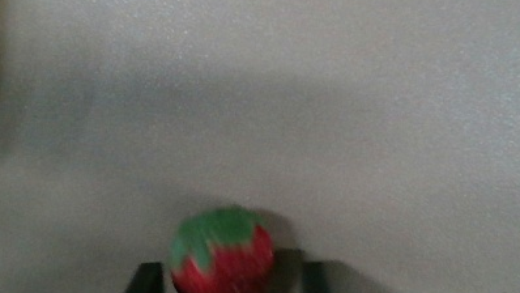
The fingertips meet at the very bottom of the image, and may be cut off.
the strawberry at 222,268 gripper-relative location (centimetres): 0.1 to the left / 1.5 up / 1.9 back
